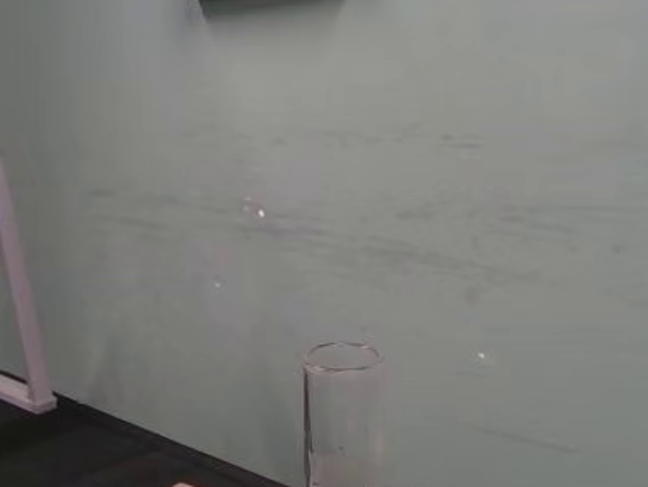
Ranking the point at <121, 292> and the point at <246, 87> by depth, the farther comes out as the point at <121, 292>.
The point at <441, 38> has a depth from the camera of 73.9 centimeters.
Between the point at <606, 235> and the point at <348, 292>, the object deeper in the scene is the point at <348, 292>.
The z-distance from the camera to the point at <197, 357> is 102.3 centimeters.
